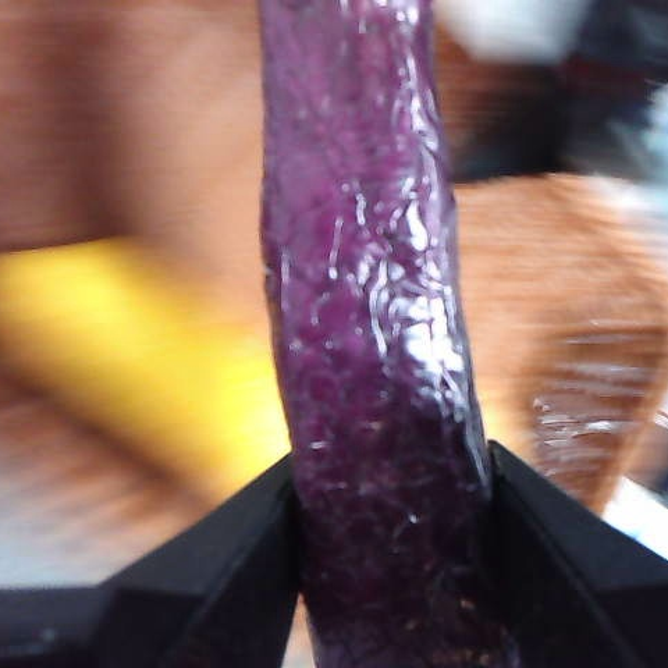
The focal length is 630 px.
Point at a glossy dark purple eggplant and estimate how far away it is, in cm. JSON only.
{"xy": [368, 320], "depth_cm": 10.0}
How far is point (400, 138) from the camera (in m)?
0.101
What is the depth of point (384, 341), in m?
0.100
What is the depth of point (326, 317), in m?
0.101
